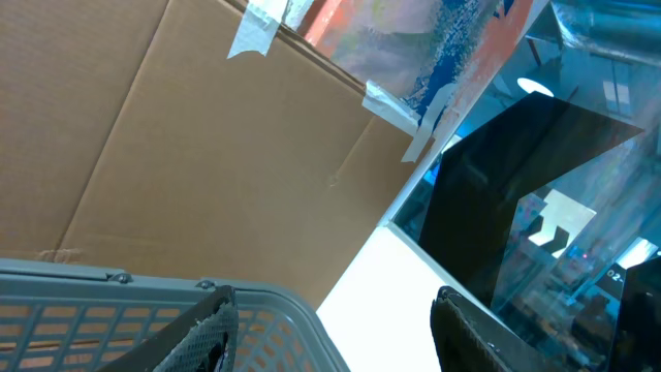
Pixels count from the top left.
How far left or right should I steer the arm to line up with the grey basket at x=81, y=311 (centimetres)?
26.7 cm to the left
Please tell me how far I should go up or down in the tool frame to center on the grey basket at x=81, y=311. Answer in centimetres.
20.2 cm down
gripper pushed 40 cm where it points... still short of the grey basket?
nope
